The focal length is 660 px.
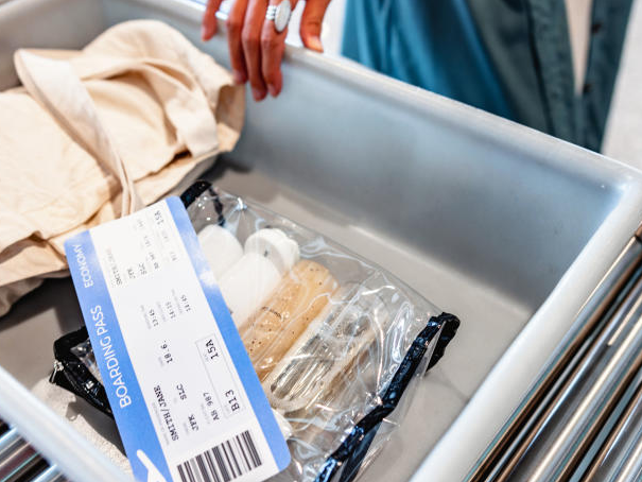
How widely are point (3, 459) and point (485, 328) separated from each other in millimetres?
325

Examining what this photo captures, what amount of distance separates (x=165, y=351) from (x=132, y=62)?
0.29 m

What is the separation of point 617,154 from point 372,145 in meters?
1.28

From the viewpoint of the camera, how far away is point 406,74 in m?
0.93

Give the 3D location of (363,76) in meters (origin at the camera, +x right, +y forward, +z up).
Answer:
(0.03, 0.51, 0.13)

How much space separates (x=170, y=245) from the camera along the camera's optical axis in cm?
44

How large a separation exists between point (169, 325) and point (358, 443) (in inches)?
5.2

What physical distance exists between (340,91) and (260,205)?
4.4 inches

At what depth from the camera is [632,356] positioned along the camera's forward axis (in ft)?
1.45

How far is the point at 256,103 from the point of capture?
23.4 inches

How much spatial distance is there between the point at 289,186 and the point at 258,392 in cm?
27

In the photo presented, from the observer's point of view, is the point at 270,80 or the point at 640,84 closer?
the point at 270,80

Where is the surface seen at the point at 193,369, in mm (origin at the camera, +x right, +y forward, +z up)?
(-73, 382, -73)

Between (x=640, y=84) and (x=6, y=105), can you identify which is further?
(x=640, y=84)

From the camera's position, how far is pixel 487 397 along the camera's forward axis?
0.32 m

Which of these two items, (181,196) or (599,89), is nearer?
(181,196)

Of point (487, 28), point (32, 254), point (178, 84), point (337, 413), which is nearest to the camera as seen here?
point (337, 413)

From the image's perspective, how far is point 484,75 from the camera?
85cm

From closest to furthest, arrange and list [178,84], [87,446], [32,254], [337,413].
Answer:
1. [87,446]
2. [337,413]
3. [32,254]
4. [178,84]

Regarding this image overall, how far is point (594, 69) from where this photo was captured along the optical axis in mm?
900

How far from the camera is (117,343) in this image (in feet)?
1.30

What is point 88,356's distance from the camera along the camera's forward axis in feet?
1.38

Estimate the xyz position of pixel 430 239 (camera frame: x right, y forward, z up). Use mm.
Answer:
(89, 534, 2)
